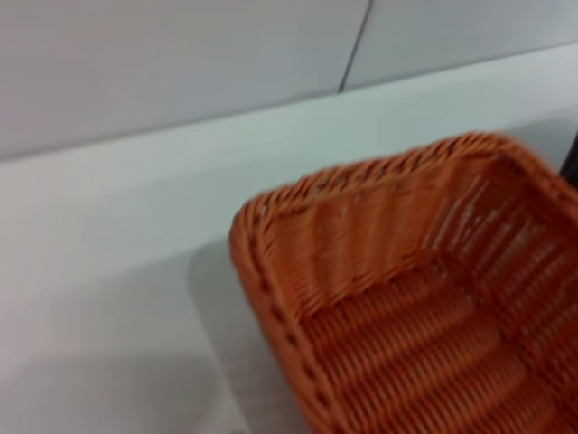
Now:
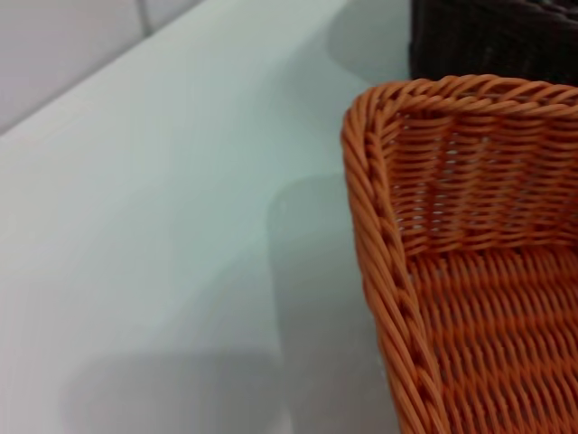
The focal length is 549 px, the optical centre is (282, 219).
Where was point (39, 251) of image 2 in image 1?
[191, 218]
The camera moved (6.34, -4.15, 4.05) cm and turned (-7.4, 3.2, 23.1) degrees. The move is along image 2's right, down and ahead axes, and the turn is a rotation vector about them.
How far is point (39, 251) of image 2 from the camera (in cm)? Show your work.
Same point in image 1: (191, 218)
Lens distortion: small
With the camera's turn undone = (191, 218) rotated by (7.4, -3.2, -23.1) degrees = (152, 191)
Shift in x = 152 − 39 = 113 px
Pixels from centre = 152 − 282 = -130 px
Depth = (focal length × move right − pixels from centre × move ahead) ÷ shift = (549 × 6.34 − (-130) × 4.05) ÷ 113 = (3480.66 − (-526.5)) ÷ 113 = 4007.16 ÷ 113 = 35.5 cm
